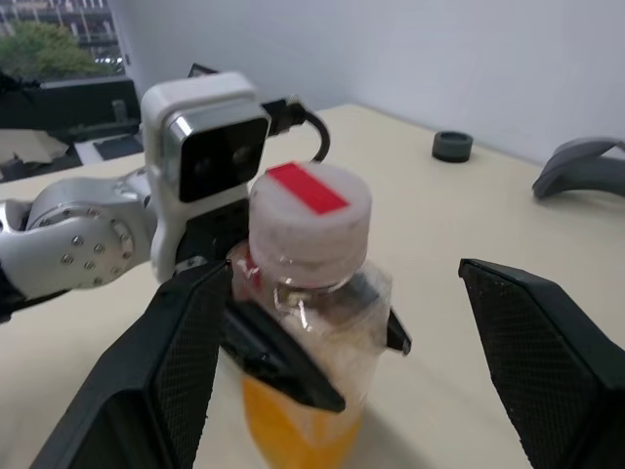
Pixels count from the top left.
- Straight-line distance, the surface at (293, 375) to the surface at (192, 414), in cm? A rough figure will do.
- 5 cm
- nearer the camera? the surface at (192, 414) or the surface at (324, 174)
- the surface at (192, 414)
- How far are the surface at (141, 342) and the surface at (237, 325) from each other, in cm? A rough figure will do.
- 7 cm
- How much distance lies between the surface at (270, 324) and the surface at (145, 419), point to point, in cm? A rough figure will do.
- 7 cm
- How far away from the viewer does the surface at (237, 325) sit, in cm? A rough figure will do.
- 13 cm
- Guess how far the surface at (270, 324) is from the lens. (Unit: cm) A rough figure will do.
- 13 cm
